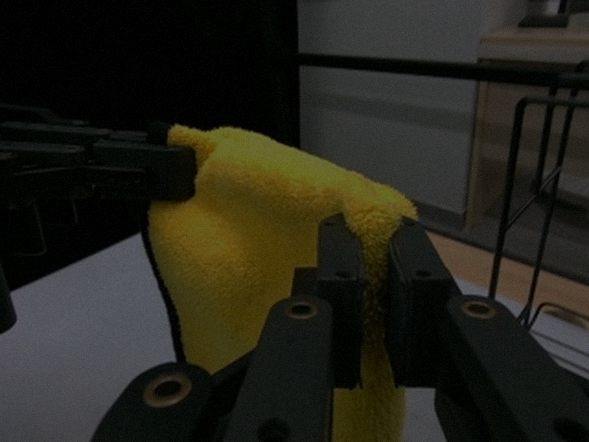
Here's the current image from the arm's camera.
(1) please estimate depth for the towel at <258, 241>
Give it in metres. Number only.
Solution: 0.147
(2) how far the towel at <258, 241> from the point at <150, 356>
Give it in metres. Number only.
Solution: 0.335
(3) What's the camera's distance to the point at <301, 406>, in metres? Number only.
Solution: 0.046
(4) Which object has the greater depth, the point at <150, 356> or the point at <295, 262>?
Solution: point at <150, 356>
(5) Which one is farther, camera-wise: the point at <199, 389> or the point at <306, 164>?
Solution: point at <306, 164>
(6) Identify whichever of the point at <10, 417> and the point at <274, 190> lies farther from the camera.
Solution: point at <10, 417>
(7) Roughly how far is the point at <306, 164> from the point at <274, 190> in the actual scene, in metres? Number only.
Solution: 0.013
